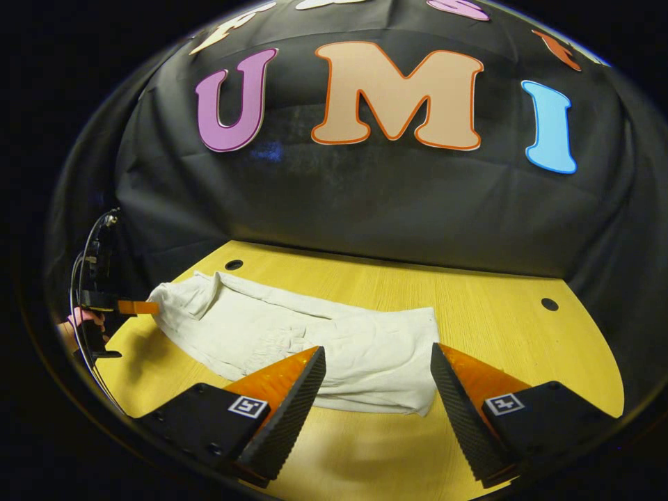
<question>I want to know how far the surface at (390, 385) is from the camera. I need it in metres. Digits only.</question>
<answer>0.239</answer>
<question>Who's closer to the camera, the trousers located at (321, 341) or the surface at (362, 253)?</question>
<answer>trousers located at (321, 341)</answer>
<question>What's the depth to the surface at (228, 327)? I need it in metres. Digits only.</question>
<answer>0.377</answer>
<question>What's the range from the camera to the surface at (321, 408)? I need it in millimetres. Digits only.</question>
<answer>241</answer>
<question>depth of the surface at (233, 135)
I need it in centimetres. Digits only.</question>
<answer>41.5</answer>
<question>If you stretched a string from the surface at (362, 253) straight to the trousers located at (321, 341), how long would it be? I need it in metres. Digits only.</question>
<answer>0.318</answer>
